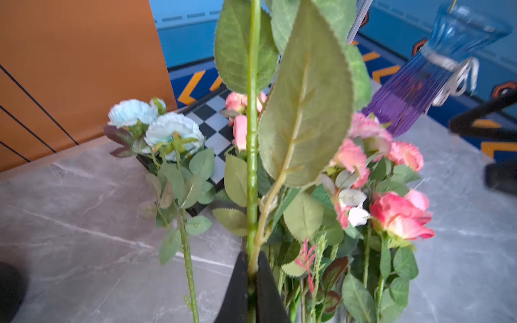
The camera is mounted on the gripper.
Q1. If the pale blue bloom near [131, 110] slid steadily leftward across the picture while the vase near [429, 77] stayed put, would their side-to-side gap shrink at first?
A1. no

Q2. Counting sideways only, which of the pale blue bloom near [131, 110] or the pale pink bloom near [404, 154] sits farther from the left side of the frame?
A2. the pale pink bloom

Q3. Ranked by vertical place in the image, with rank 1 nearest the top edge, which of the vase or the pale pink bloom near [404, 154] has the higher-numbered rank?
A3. the pale pink bloom

